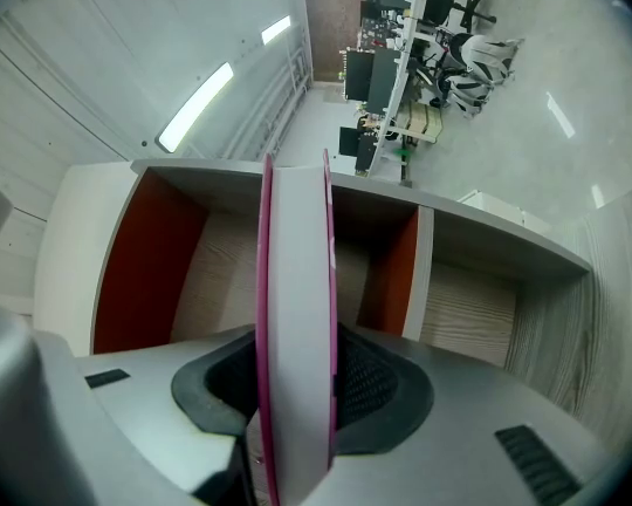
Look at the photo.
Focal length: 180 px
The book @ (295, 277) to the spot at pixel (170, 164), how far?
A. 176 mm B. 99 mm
A. 176 mm
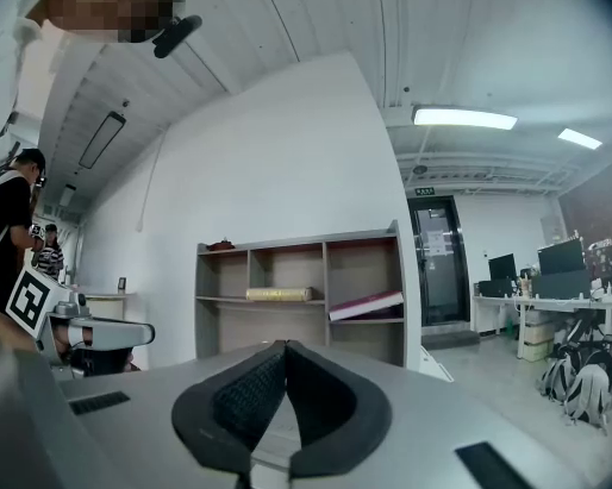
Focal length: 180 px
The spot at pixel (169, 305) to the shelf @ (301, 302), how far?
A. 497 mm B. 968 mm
B. 968 mm
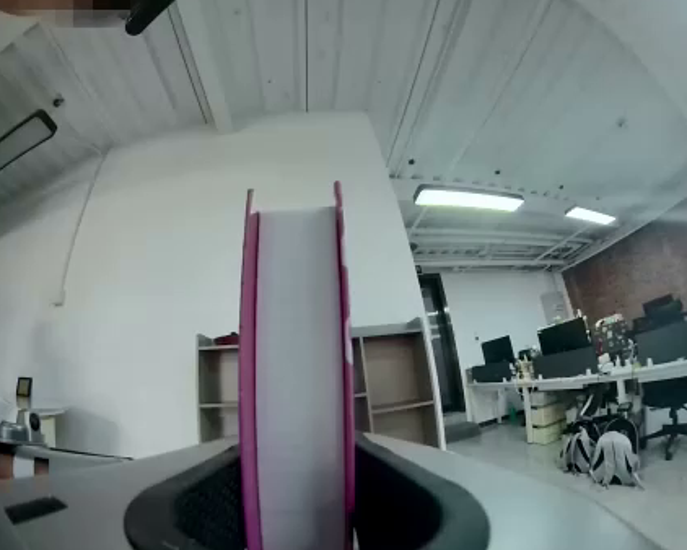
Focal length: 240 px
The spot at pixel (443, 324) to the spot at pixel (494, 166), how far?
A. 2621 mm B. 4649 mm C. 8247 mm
A. 2621 mm
